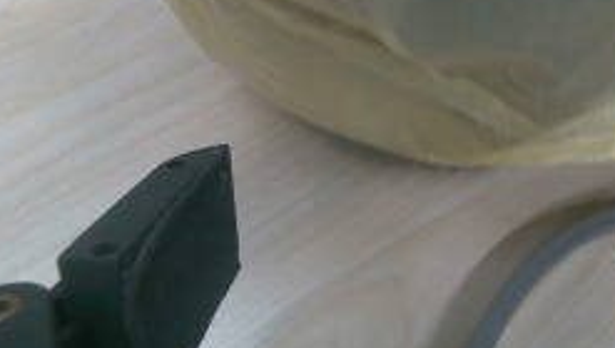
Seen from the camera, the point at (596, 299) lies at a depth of 0.188 metres.
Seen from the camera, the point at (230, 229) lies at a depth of 0.101 metres.
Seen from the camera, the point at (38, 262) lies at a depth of 0.183 metres.
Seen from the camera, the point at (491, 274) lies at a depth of 0.189 metres.
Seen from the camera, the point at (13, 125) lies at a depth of 0.199 metres.
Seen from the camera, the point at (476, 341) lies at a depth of 0.178 metres.
